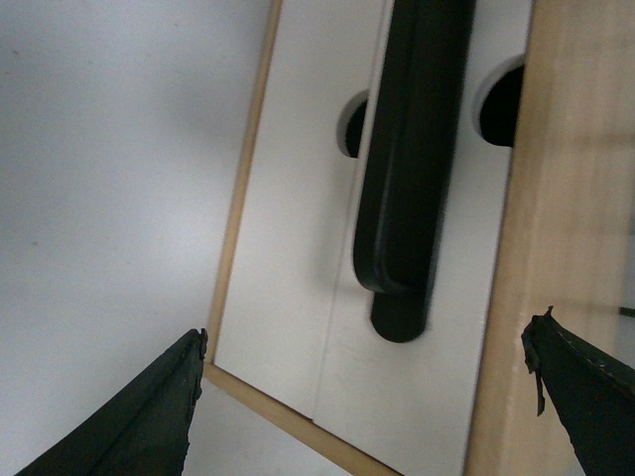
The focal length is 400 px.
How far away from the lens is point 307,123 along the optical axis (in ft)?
0.838

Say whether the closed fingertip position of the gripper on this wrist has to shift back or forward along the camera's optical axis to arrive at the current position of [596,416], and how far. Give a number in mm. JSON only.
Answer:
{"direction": "back", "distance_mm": 21}

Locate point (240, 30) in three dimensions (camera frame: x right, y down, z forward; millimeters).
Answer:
(-60, -165, 304)

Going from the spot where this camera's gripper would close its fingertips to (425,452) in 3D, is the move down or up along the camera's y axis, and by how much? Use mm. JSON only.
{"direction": "down", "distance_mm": 62}

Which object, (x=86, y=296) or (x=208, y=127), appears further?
(x=208, y=127)

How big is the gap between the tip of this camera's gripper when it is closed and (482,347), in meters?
0.076

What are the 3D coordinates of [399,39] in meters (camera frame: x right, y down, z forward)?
(0.035, -0.088, 0.169)

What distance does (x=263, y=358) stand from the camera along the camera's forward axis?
24.5 centimetres

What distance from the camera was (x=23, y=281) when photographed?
0.216 meters

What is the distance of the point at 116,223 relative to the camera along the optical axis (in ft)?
0.813

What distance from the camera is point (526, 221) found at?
0.148m

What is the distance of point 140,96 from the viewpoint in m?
0.253

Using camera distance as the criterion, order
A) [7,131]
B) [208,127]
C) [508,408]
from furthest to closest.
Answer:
[208,127], [7,131], [508,408]

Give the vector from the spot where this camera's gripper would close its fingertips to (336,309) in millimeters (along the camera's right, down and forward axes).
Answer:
(2, 12, 106)

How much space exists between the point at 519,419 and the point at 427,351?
0.134ft

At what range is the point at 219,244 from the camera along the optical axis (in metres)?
0.301

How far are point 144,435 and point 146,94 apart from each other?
0.787 feet

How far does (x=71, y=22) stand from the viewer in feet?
0.738

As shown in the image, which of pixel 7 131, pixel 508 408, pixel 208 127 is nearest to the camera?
pixel 508 408

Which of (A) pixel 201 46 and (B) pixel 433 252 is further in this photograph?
(A) pixel 201 46

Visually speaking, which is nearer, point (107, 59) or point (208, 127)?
point (107, 59)

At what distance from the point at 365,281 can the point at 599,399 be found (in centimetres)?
9.3

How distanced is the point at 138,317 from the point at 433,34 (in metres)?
0.237

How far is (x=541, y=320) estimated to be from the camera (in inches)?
3.86

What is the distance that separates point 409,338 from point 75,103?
8.89 inches

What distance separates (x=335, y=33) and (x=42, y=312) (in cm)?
24.3

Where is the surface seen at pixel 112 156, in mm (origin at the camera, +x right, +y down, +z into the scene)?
(-127, -54, 244)
